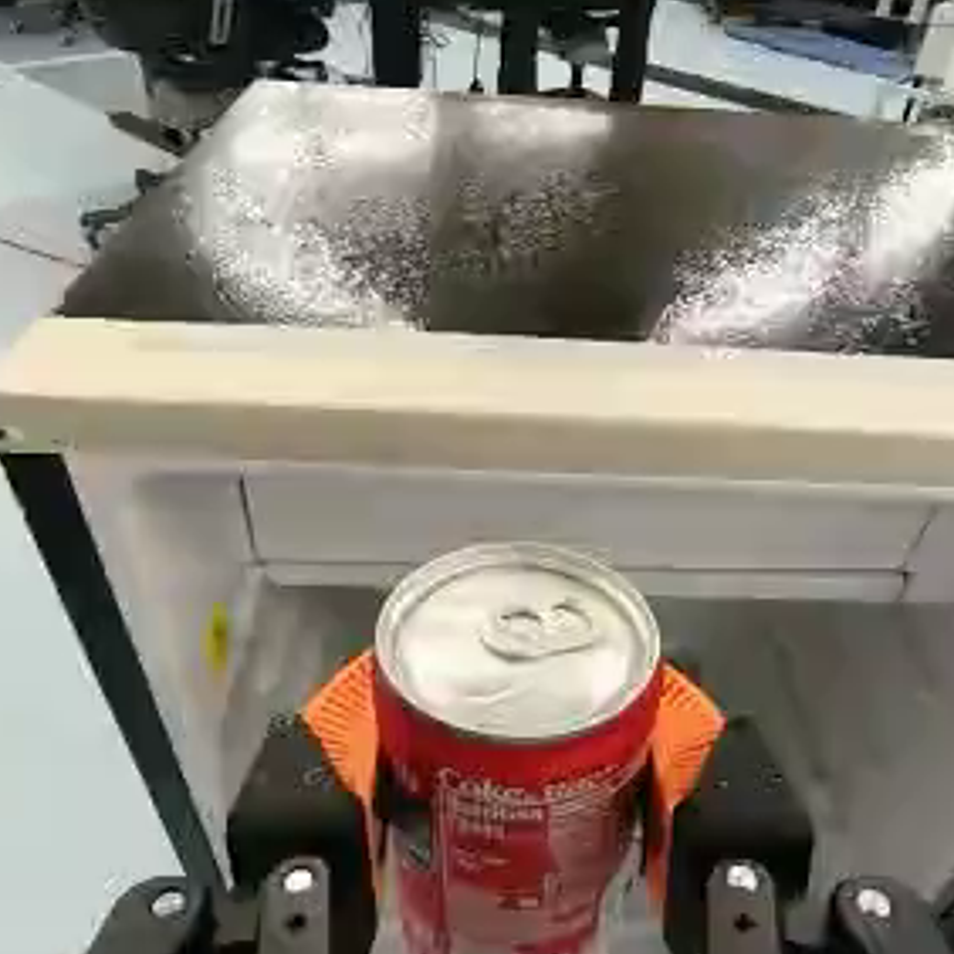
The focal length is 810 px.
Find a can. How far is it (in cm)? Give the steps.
Position in the image: (519, 654)
Opposite edges: (397, 779), (637, 779)
Span in pixels = 637 - 397 = 240 px
Actual span ≈ 4.6 cm
Distance = focal length * actual span / span in pixels = 810 * 4.6 / 240 = 15.5 cm
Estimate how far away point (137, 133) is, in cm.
288.3
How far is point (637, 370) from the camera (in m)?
0.278
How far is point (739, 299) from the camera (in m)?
0.334
